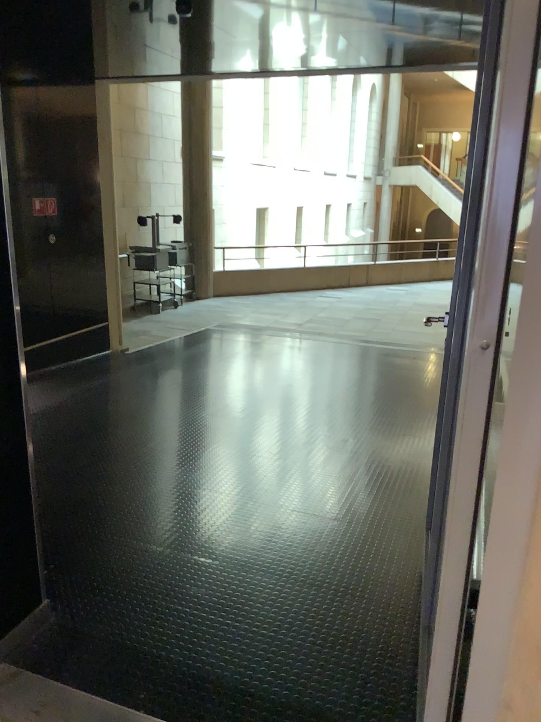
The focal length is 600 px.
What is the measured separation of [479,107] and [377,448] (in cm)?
269

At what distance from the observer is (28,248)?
195 cm

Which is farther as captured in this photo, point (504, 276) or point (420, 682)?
point (420, 682)

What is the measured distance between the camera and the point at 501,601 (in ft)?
3.78

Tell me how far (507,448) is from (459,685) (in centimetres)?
64

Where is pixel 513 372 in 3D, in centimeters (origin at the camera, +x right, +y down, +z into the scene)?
(43, 2, 106)

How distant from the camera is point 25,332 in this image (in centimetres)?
195

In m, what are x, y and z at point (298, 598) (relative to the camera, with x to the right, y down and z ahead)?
(0.11, 0.96, 2.41)

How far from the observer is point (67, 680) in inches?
76.6

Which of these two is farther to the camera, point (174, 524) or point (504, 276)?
point (174, 524)

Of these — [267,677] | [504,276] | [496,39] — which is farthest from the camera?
[267,677]

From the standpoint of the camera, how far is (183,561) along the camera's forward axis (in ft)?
8.63

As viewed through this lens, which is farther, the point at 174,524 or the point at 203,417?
the point at 203,417

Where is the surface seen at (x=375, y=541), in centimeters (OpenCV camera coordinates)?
(49, 88, 287)

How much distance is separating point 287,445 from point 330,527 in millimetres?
1091

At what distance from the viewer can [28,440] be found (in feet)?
6.62

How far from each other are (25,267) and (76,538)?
137cm

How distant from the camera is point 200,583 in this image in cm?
247

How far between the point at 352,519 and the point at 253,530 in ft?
1.73

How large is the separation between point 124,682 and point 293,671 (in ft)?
1.82

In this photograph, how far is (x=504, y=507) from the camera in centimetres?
111

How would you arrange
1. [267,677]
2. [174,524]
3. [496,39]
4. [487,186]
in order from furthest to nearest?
[174,524], [267,677], [496,39], [487,186]

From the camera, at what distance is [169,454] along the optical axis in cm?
384
